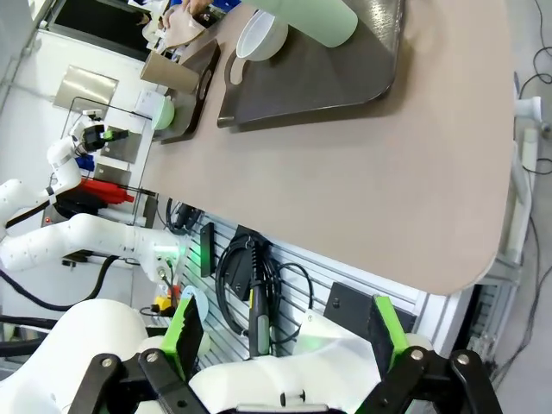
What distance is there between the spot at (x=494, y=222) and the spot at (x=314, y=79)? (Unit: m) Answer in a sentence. The spot at (x=314, y=79) lies at a distance from the spot at (x=494, y=222) of about 0.31 m.
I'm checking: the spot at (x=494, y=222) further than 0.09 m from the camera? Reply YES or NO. YES
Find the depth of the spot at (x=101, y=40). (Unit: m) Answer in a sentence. In this image, the depth of the spot at (x=101, y=40) is roughly 3.45 m.
